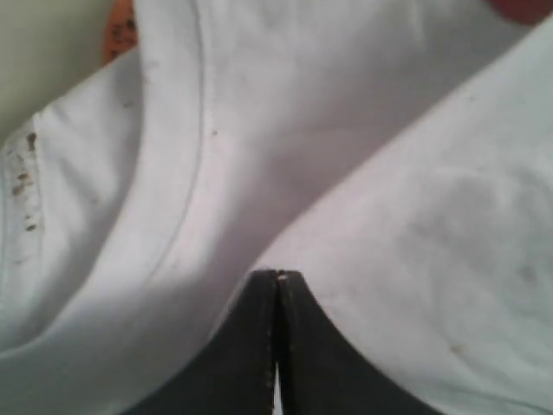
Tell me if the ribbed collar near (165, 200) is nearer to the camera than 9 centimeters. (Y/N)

N

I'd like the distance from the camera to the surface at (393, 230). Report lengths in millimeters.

Around 148 millimeters

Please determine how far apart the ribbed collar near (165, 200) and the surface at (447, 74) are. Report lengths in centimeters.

Around 9.8 centimeters

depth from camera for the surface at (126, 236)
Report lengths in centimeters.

Around 12.6 centimeters

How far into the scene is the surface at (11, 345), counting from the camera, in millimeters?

Around 123 millimeters

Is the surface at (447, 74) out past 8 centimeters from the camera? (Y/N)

Y

